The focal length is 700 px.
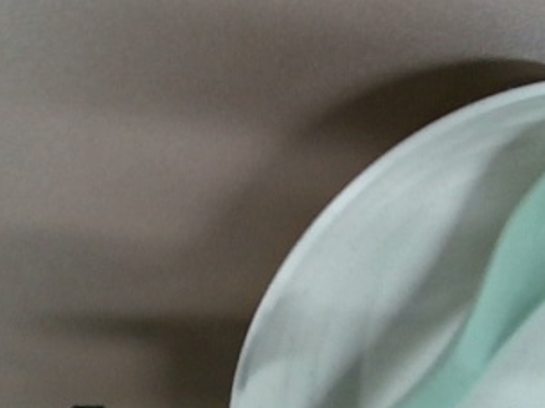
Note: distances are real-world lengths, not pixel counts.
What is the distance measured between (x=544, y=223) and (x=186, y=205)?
10.0 centimetres

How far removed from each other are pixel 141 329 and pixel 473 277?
0.101 metres

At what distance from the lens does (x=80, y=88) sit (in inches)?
7.31

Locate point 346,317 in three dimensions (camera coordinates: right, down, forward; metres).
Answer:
(0.023, 0.034, 0.210)

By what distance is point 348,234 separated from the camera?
0.658 ft

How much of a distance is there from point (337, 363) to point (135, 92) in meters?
0.100

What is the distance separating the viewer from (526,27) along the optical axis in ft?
0.627

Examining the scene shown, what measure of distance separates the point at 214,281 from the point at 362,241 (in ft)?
0.144

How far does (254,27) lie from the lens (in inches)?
7.30

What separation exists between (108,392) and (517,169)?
137 mm

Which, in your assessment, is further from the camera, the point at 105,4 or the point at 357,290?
the point at 357,290

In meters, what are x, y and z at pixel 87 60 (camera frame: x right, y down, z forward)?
(-0.047, -0.037, 0.184)

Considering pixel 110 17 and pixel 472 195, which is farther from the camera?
pixel 472 195

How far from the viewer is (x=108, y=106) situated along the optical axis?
0.188 meters

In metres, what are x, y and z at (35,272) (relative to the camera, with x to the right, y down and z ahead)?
(-0.064, 0.018, 0.198)

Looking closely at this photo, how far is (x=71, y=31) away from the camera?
182mm

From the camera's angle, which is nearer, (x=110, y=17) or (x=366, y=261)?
(x=110, y=17)

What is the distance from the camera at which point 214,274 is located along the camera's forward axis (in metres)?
0.204

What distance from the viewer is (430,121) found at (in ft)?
0.649

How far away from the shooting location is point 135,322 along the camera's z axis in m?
0.206

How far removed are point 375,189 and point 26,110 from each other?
0.094 m
